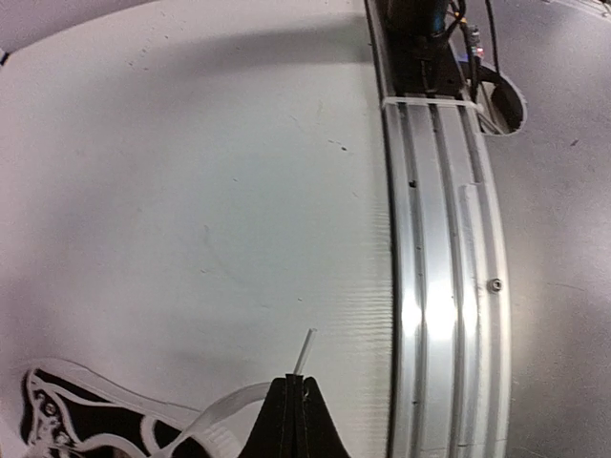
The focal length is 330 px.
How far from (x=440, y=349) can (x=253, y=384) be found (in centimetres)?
13.8

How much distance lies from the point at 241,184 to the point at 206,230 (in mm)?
49

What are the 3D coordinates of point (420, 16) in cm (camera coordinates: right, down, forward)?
(12.1, -20.2, 25.9)

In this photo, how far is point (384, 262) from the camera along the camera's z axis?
240 mm

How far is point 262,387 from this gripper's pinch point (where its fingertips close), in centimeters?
14.4

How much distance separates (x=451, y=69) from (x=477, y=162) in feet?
0.360

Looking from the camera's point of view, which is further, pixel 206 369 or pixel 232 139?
pixel 232 139

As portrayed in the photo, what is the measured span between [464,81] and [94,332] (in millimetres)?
425

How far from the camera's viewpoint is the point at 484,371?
0.634 ft

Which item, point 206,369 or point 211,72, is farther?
point 211,72

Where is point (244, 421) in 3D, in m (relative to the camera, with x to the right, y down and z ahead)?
(-0.039, 0.147, 0.209)

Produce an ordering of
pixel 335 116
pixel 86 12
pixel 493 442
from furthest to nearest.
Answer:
pixel 86 12, pixel 335 116, pixel 493 442

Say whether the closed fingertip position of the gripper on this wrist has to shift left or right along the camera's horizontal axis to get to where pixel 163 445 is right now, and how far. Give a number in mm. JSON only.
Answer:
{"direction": "left", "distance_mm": 83}

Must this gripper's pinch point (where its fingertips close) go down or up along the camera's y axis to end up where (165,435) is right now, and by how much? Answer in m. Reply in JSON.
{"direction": "down", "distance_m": 0.084}

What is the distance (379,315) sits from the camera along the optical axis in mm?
228

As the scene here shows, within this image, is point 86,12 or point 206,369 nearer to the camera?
point 206,369

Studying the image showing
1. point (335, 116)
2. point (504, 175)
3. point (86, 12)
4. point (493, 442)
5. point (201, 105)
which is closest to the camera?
point (493, 442)

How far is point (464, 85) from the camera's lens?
0.275 metres

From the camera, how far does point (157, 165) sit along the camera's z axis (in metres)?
0.289

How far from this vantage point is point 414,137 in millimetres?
261

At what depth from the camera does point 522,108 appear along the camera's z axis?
0.264 metres

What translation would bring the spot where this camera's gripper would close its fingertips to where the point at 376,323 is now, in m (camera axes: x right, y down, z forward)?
(0.058, 0.022, 0.132)

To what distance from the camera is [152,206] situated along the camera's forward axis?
0.275 meters

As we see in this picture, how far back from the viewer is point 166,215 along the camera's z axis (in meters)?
0.270

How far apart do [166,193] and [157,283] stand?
0.082 m

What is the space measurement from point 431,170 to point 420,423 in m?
0.195

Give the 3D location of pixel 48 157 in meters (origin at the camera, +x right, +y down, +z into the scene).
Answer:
(-0.307, -0.080, 0.314)
